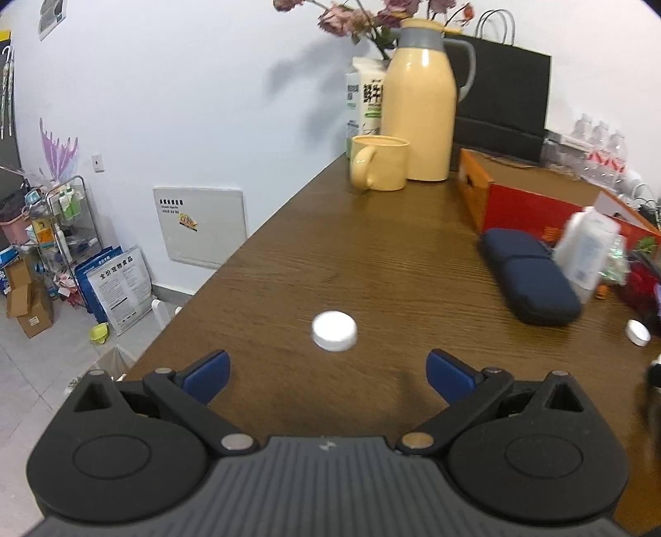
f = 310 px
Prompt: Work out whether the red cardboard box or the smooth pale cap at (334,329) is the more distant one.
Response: The red cardboard box, by depth.

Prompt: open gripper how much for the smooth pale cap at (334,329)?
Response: Roughly 3.0 centimetres.

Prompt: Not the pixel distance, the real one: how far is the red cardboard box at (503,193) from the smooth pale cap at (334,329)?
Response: 25.6 centimetres or so.

